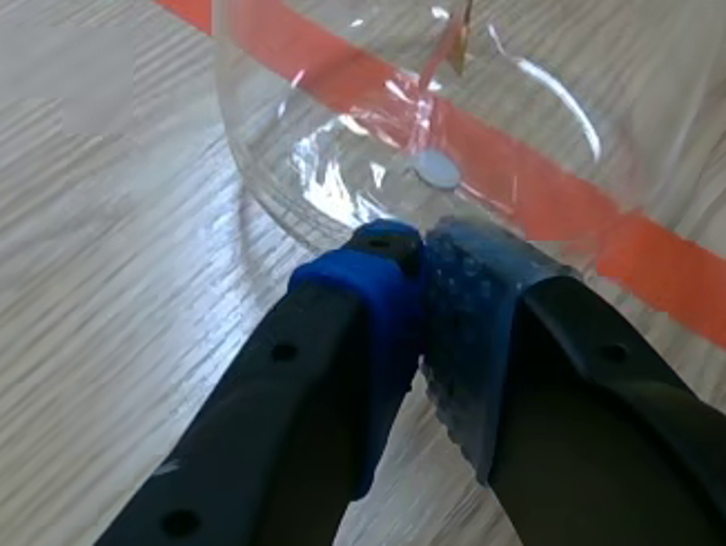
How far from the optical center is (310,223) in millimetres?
160

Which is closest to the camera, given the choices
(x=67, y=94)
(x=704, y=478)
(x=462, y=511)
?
(x=704, y=478)

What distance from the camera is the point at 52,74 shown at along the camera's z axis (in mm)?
210

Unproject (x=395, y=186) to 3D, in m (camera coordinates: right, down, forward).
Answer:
(0.006, -0.015, 0.153)

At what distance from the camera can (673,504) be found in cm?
7.6

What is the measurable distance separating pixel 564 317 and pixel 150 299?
0.329ft

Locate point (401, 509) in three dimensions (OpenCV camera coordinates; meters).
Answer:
(0.007, 0.040, 0.152)

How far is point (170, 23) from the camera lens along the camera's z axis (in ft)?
0.728

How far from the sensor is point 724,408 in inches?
6.44

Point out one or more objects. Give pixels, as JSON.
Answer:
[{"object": "glass flask", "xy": [482, 5]}]

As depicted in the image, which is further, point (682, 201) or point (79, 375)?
point (682, 201)

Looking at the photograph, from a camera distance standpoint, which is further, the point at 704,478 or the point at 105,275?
the point at 105,275

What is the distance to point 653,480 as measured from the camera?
79 mm

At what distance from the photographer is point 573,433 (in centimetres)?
9.2

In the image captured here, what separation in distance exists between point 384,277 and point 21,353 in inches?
3.49

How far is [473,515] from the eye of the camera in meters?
0.151

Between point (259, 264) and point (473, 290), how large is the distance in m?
0.077

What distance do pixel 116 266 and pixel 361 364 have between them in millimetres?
89
